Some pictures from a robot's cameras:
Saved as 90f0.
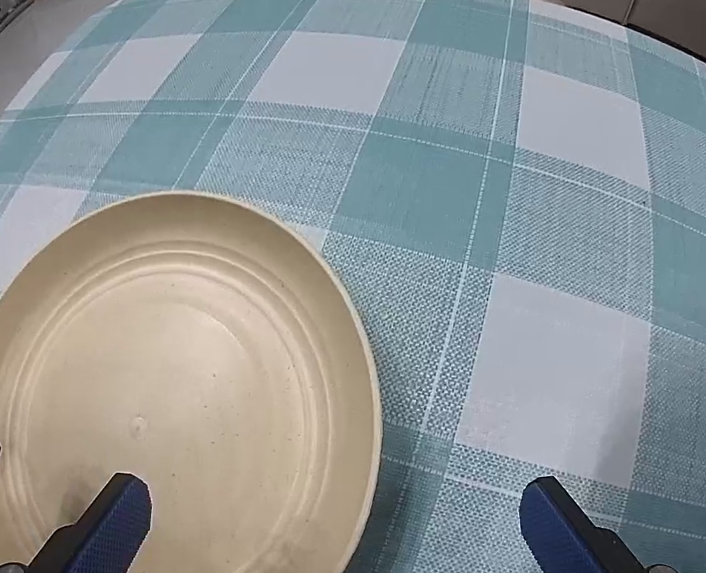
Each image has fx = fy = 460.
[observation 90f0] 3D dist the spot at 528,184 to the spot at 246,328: 14.6 cm
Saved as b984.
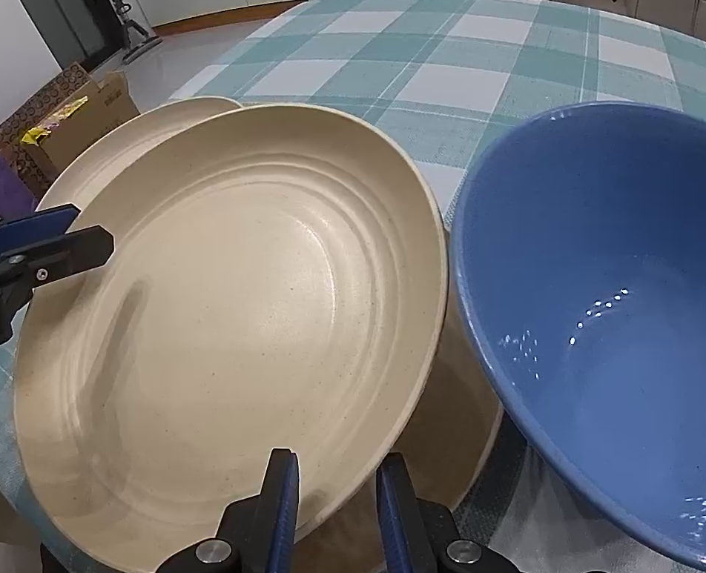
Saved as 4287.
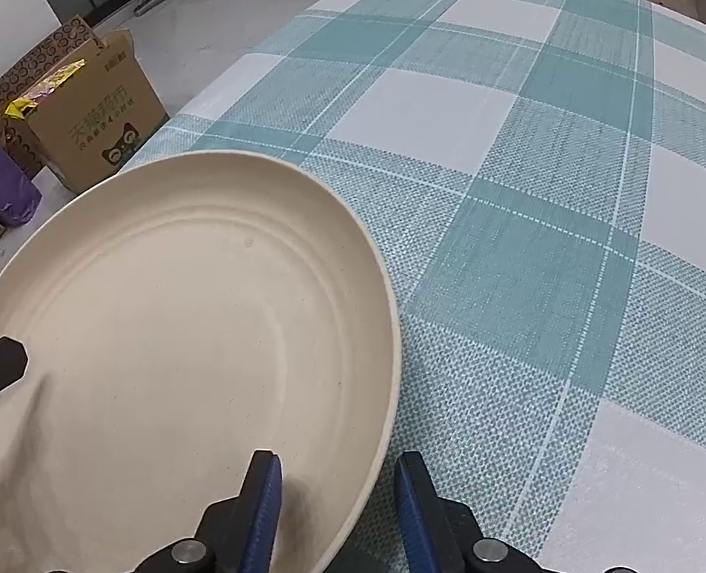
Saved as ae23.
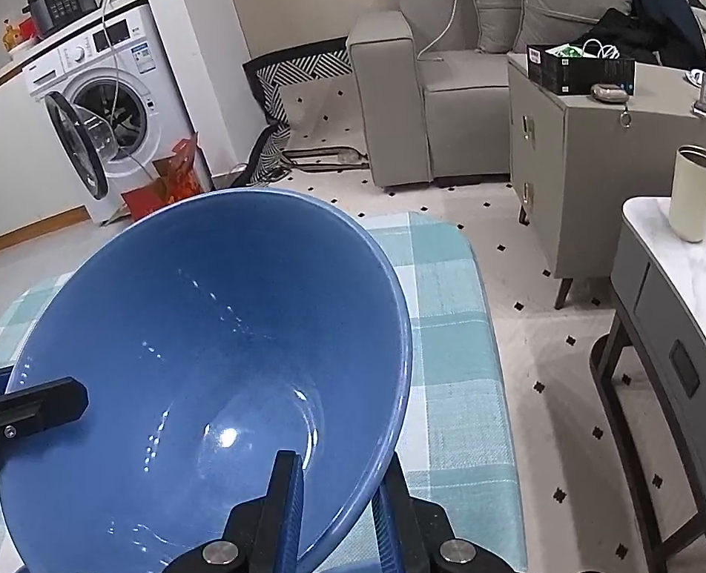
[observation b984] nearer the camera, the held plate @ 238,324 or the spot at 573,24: the held plate @ 238,324
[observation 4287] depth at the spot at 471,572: 6.7 cm
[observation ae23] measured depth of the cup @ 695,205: 51.5 cm
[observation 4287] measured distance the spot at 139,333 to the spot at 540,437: 15.1 cm
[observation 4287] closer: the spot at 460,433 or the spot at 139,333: the spot at 460,433
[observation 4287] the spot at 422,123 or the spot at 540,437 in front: the spot at 540,437
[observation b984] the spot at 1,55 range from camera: 111.9 cm
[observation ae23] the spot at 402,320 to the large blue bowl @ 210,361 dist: 11.8 cm
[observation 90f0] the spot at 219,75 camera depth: 26.2 cm
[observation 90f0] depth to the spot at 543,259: 18.8 cm
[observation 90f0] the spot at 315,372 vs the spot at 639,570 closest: the spot at 639,570
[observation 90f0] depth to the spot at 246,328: 18.3 cm
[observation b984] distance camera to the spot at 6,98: 121.1 cm
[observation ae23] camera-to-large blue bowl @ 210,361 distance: 20.8 cm
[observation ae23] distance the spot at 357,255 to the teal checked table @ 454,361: 22.9 cm
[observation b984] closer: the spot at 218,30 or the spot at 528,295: the spot at 528,295
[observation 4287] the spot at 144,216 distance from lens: 19.2 cm
